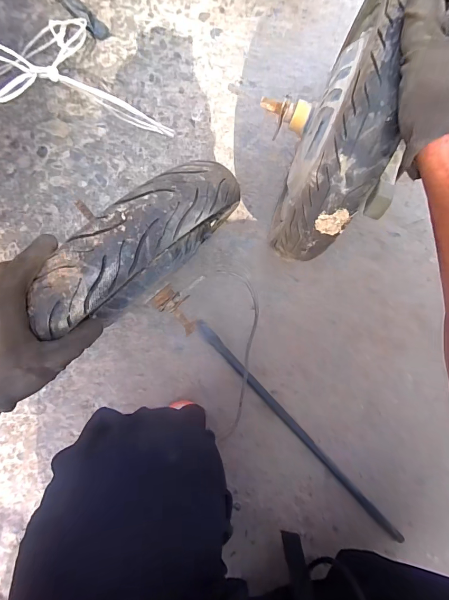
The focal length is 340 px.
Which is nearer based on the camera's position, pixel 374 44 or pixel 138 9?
pixel 374 44

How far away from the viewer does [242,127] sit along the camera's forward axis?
2.070 ft

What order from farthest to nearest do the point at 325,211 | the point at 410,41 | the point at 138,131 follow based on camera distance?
the point at 138,131
the point at 325,211
the point at 410,41

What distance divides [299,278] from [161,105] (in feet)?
1.361

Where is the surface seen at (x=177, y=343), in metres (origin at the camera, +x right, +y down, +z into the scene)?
(-0.088, 0.082, 0.628)

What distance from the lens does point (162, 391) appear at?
2.135ft

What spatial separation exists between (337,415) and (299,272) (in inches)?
11.03

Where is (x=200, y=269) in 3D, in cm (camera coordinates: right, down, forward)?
(-4.5, -5.7, 62.3)

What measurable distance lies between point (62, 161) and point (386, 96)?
57.2 centimetres

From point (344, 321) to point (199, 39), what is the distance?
23.54 inches

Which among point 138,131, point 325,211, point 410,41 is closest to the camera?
point 410,41

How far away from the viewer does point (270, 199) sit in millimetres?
628

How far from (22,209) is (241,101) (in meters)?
0.457

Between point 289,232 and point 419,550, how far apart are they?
65.9 centimetres

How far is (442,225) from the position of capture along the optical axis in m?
0.264

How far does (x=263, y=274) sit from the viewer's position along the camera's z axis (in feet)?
2.061

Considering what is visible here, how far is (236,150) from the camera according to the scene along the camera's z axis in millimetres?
630

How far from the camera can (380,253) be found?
2.094ft

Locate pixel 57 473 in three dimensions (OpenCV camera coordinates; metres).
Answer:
(-0.131, 0.136, 0.265)

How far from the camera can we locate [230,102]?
2.075 ft

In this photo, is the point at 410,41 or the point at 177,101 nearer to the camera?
the point at 410,41

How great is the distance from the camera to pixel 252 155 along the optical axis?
0.629 m

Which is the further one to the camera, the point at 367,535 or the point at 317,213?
the point at 367,535
